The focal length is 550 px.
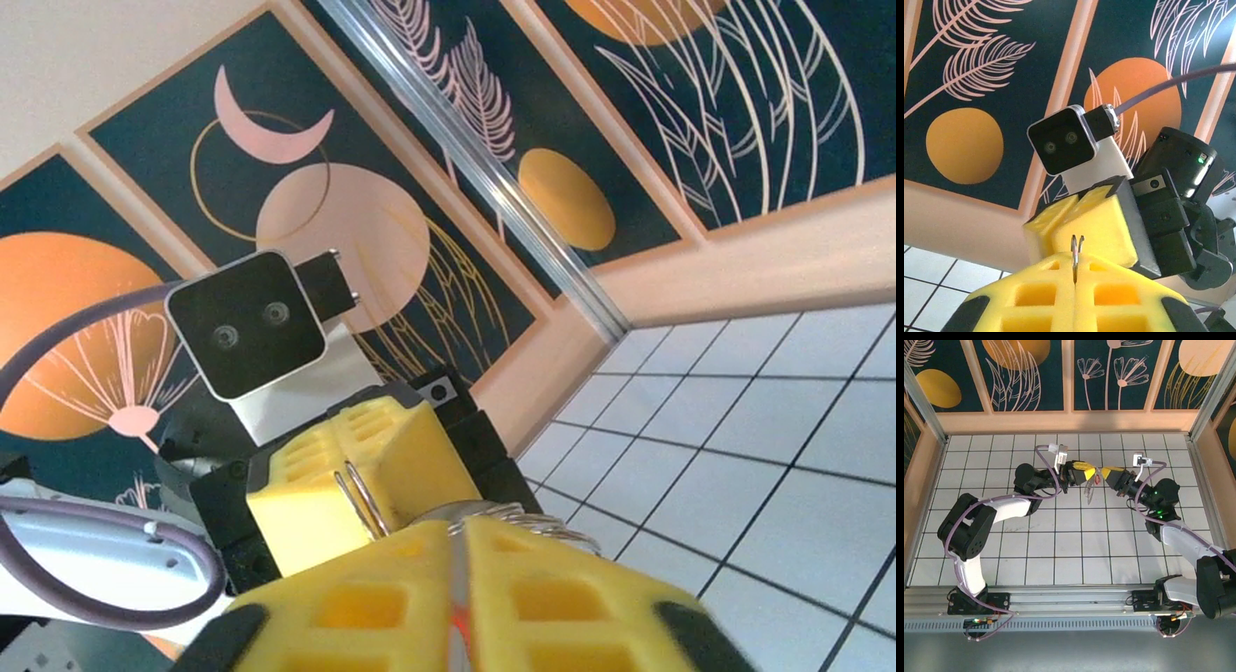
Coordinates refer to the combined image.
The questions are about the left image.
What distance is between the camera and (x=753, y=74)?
481 millimetres

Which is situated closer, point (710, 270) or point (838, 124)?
point (838, 124)

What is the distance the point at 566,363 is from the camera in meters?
0.912

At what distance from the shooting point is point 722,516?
0.458 m

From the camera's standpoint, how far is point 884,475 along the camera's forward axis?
1.261 ft

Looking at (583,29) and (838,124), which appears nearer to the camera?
(838,124)

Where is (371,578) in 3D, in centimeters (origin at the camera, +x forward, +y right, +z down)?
(7.0, -1.0, 3.0)

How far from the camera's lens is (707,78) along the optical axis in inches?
20.18

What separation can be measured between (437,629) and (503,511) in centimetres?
6.2

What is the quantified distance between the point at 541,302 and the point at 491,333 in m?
0.101

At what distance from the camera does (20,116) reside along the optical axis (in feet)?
2.254

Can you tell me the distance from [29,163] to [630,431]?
2.673ft

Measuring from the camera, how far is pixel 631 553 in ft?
1.640

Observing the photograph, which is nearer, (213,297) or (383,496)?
(383,496)

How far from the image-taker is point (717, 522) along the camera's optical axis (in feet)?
1.498

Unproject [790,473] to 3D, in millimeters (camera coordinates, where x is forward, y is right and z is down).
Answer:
(442, 277, 107)

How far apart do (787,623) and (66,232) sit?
2.787ft
